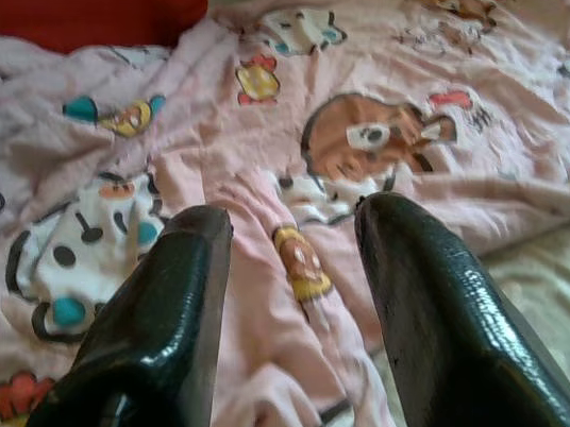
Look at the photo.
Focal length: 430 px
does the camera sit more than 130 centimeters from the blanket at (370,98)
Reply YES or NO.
NO

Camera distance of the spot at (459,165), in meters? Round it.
0.50 meters

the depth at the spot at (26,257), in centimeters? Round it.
39 centimeters

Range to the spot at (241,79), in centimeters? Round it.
62 centimeters

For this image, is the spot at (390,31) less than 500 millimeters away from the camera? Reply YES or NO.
NO

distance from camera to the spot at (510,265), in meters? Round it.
0.44 meters

